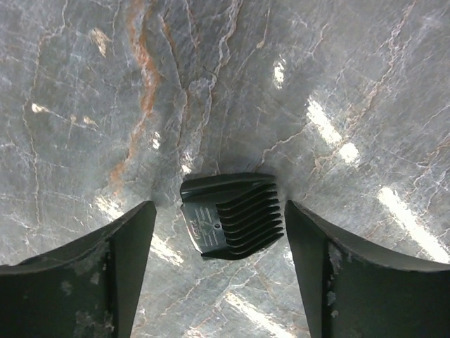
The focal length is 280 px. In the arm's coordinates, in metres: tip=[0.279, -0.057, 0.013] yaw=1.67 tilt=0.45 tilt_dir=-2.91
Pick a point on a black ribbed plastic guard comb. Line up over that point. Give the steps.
Black ribbed plastic guard comb: pixel (232, 215)
Where the gripper would land: (220, 208)
Offset right in the picture: about 0.006 m
Offset up in the picture: about 0.003 m
Picture right, in the arm's axes = (cos(yaw), sin(yaw)) = (cos(1.67), sin(1.67)) = (-0.099, 0.995)
Picture up, in the arm's axes = (-sin(yaw), cos(yaw)) = (-0.995, -0.099)
Move = offset right * picture right + offset up * picture up = 0.006 * (-0.099, 0.995) + 0.003 * (-0.995, -0.099) = (-0.004, 0.006) m
Target = tip + move = (0.279, -0.057) + (-0.004, 0.006) = (0.275, -0.051) m
Distance to move = sqrt((-0.004)^2 + 0.006^2) = 0.007 m
Lined up before moving (within 0.02 m)? 0.007 < 0.02, so yes
